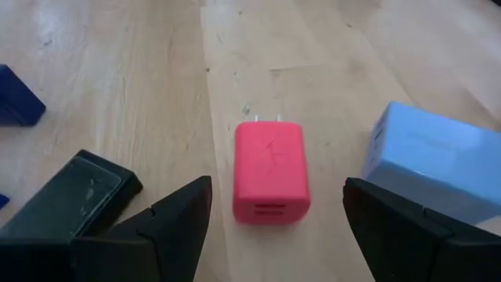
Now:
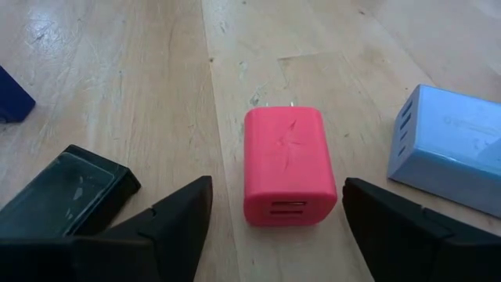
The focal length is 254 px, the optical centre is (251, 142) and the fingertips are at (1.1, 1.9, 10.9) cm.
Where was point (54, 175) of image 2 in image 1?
[67, 178]
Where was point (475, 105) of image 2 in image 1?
[440, 122]
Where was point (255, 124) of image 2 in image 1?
[244, 136]
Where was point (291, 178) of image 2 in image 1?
[273, 185]
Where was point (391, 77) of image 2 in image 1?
[372, 89]
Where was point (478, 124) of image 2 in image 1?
[441, 140]
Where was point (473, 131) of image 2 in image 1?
[434, 146]
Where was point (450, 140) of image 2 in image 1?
[413, 154]
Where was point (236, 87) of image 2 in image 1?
[230, 96]
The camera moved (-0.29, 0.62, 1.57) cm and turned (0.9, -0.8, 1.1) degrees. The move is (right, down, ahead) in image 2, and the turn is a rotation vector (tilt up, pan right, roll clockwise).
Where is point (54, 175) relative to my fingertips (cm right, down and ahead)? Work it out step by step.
Match in image 1: (67, 178)
Lens distortion: small
Without the rotation = (67, 178) rotated by (-0.9, 0.8, -1.1) degrees = (73, 185)
Disparity in x = 73 − 54 = 19 px
Pixels from centre = 73 − 251 = -178 px
Depth = (focal length × move right − pixels from centre × move ahead) ÷ disparity = (254 × (-0.29) − (-178) × 1.57) ÷ 19 = (-73.66 − (-279.46)) ÷ 19 = 205.8 ÷ 19 = 10.8 cm
Right of the camera = (x − centre x) × depth ÷ focal length = (54 − 251) × 10.8 ÷ 254 = -8.4 cm
Down from the camera = (y − centre y) × depth ÷ focal length = (175 − 142) × 10.8 ÷ 254 = 1.4 cm
Offset = (right, down, depth) − fingertips = (-8.4, 1.4, 10.8) − (1.1, 1.9, 10.9) = (-9.5, -0.5, -0.1) cm
Would closing now pinch that exact spot? no
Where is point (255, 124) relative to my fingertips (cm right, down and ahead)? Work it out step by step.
Match in image 1: (244, 136)
Lens distortion: small
Without the rotation = (244, 136) rotated by (-0.9, 0.8, -1.1) degrees = (247, 140)
Disparity in y = 140 − 124 = 16 px
Pixels from centre = 140 − 142 = -2 px
Depth = (focal length × move down − pixels from centre × move ahead) ÷ disparity = (254 × 0.62 − (-2) × 1.57) ÷ 16 = (157.48 − (-3.14)) ÷ 16 = 160.62 ÷ 16 = 10.0 cm
Right of the camera = (x − centre x) × depth ÷ focal length = (255 − 251) × 10.0 ÷ 254 = 0.2 cm
Down from the camera = (y − centre y) × depth ÷ focal length = (124 − 142) × 10.0 ÷ 254 = -0.7 cm
Offset = (right, down, depth) − fingertips = (0.2, -0.7, 10.0) − (1.1, 1.9, 10.9) = (-0.9, -2.6, -0.9) cm
Would closing now pinch that exact spot? no
